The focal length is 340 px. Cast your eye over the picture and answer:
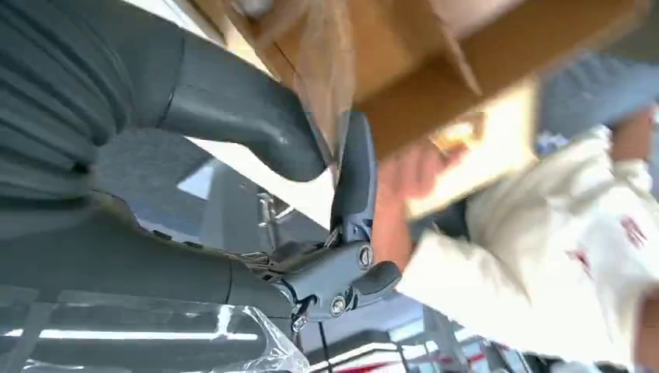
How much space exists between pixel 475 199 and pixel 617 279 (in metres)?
0.28

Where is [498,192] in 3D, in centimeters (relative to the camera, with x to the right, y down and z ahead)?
(35.7, 0.8, 71.0)

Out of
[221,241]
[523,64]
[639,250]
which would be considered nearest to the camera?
[523,64]

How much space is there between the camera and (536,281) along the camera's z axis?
0.59 metres

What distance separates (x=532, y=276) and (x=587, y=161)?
0.28 m

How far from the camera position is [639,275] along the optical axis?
23.21 inches

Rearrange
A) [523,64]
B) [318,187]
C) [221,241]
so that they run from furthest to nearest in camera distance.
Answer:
[221,241] > [318,187] > [523,64]

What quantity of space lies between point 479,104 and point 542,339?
54.7 cm

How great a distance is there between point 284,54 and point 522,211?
24.19 inches

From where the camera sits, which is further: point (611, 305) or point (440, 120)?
point (611, 305)

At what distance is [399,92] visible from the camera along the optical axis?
0.24 metres

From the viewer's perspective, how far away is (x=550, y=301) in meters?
0.58

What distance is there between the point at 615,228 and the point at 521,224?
0.17 m

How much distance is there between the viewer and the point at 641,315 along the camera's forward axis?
1.784 ft

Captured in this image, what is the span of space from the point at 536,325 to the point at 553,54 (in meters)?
0.54

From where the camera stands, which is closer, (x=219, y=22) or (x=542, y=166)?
(x=219, y=22)

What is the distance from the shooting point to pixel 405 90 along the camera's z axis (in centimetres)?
23.9

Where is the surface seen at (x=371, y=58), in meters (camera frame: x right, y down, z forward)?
(0.029, -0.092, 0.236)

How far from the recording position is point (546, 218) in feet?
2.08

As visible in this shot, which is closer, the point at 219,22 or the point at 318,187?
the point at 219,22

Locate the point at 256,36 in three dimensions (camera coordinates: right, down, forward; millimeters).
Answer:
(-42, -86, 189)

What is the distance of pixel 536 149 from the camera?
0.52 meters

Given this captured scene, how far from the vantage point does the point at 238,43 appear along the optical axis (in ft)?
0.89
